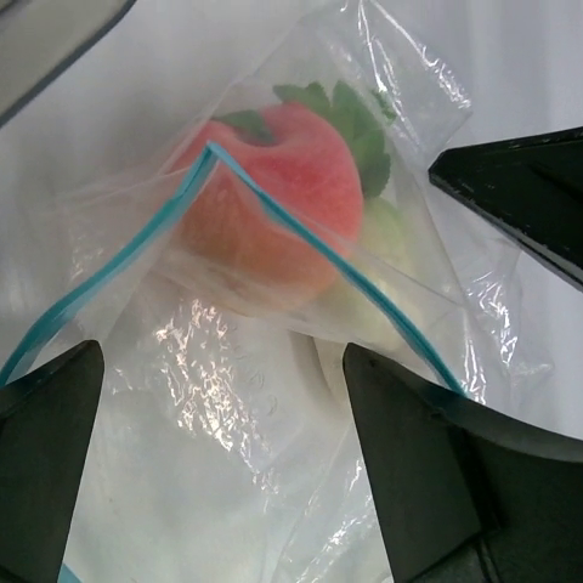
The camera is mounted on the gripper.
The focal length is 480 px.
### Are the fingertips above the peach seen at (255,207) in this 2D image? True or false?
false

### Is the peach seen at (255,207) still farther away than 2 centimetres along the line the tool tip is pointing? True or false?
true

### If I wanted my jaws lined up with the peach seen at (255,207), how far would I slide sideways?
right by 1 centimetre

